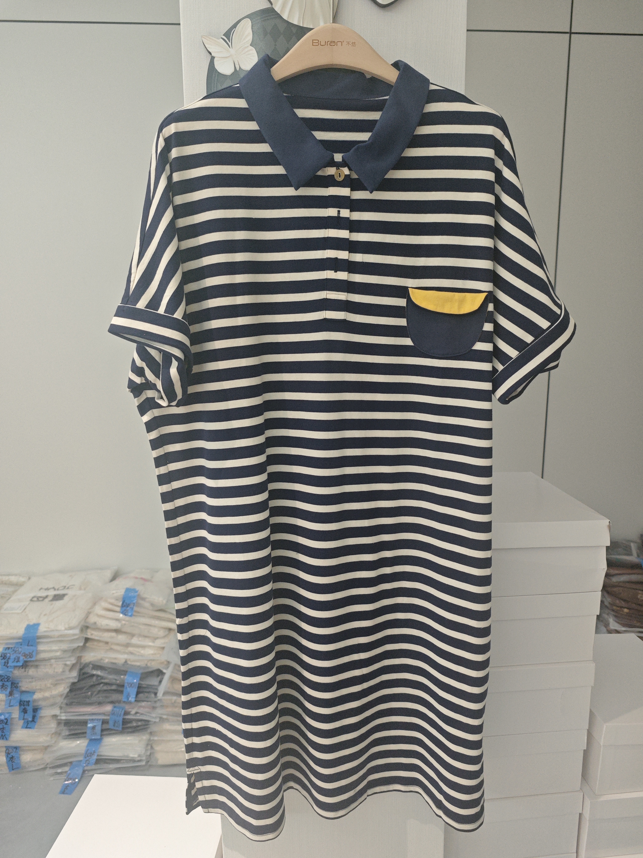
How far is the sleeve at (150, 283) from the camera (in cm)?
74.0
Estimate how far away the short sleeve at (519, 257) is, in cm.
74.5
